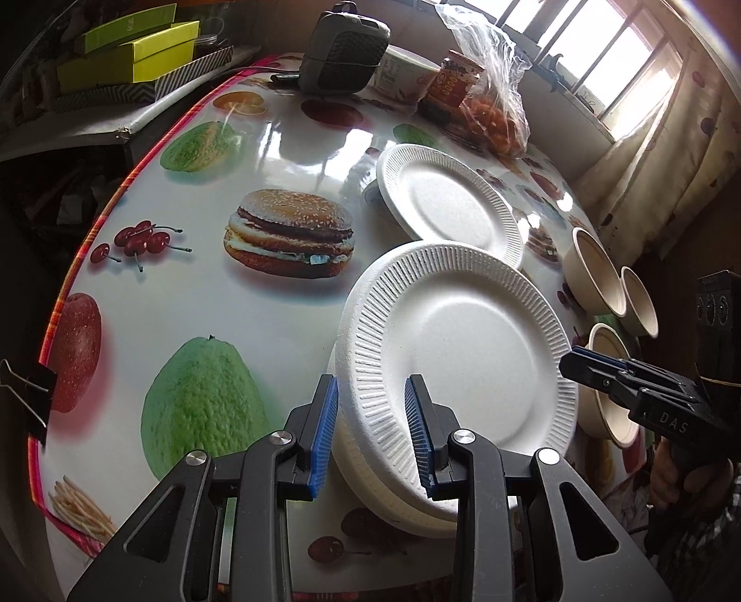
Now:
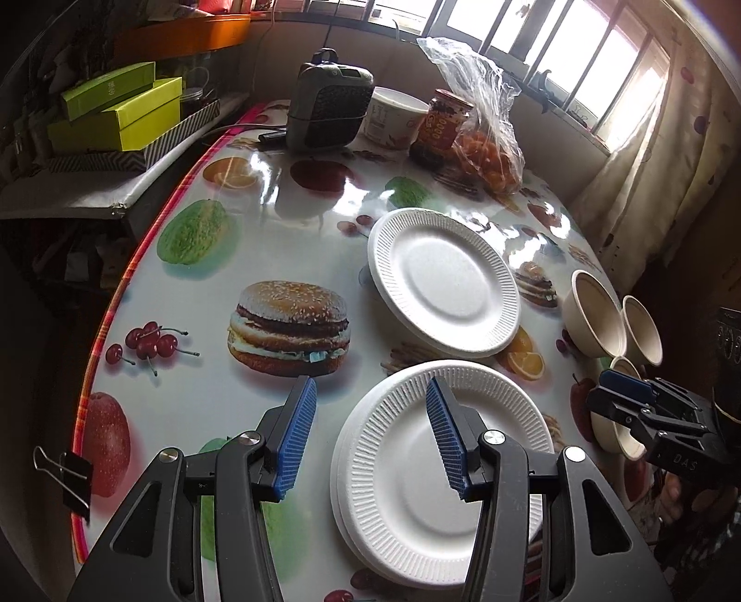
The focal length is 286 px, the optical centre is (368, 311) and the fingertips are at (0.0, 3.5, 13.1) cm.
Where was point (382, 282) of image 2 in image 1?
[390, 198]
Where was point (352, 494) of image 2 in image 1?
[359, 392]
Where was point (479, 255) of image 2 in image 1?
[483, 198]
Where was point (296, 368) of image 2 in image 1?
[295, 269]
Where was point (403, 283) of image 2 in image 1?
[410, 205]
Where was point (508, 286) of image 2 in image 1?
[512, 229]
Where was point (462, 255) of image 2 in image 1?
[467, 195]
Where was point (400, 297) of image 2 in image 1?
[408, 215]
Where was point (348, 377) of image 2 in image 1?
[350, 281]
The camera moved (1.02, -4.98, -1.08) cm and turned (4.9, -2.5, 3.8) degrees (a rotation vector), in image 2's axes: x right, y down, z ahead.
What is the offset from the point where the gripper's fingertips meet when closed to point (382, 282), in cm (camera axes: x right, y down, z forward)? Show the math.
In image 1: (390, 198)
Lens distortion: too large to triangulate
Estimated depth ≈ 23.1 cm
Right of the camera = (x - centre x) · depth / focal length = (382 - 368) · 23.1 / 286 = 1.1 cm
Down from the camera = (y - centre y) · depth / focal length = (282 - 311) · 23.1 / 286 = -2.3 cm
From the fingertips = (right, down, depth) - fingertips = (1.1, -2.3, 23.1) - (0.0, 3.5, 13.1) = (1.1, -5.8, 10.0) cm
Is that point where the fingertips would close? no
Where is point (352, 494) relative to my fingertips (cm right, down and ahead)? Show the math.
In image 1: (359, 392)
Lens distortion: too large to triangulate
Estimated depth ≈ 14.8 cm
Right of the camera ≈ -1.0 cm
Down from the camera ≈ 11.2 cm
From the fingertips = (right, down, depth) - fingertips = (-1.0, 11.2, 14.8) - (0.0, 3.5, 13.1) = (-1.0, 7.7, 1.7) cm
Is that point where the fingertips would close? no
